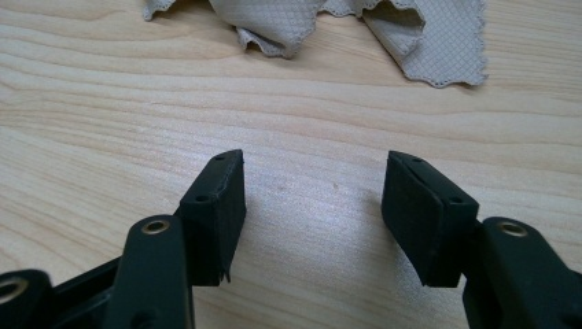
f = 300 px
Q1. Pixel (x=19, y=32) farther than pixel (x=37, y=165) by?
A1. 4.0 cm

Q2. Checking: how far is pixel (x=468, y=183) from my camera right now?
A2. 11.4 cm

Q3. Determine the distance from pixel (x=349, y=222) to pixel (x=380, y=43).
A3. 10.0 cm

